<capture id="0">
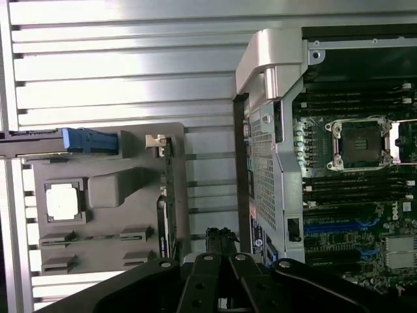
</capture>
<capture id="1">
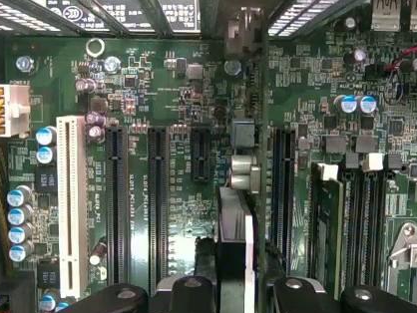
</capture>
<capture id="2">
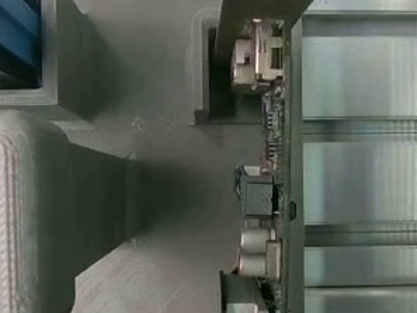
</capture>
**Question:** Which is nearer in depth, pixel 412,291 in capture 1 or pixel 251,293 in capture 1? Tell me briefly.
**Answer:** Pixel 251,293 in capture 1, it seems.

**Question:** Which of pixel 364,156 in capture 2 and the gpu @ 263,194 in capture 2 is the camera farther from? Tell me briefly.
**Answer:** I think pixel 364,156 in capture 2.

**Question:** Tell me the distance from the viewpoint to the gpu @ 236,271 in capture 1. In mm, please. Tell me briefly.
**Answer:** It's 128 mm away.

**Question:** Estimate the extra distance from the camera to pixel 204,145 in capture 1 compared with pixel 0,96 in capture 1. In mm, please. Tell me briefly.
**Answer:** Something like 25 mm.

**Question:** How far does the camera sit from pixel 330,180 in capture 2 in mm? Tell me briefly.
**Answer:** It's roughly 209 mm from the lens.

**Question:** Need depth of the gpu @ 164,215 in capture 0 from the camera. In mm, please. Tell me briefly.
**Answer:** I'd estimate 298 mm.

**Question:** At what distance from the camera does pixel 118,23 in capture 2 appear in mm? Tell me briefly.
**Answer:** 206 mm.

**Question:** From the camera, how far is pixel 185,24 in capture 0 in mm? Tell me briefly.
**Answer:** Maybe 372 mm.

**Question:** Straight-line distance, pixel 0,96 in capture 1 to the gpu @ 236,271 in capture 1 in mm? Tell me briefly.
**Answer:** Approximately 122 mm.

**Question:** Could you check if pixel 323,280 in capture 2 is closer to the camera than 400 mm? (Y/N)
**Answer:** Y

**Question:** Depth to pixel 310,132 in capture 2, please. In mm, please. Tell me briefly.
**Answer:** It's 210 mm away.

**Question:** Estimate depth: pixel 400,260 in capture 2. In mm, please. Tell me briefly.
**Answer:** Maybe 207 mm.

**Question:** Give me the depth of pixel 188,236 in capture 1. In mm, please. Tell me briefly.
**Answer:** 201 mm.

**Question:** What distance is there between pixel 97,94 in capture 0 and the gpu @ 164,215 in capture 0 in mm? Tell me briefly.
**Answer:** roughly 209 mm

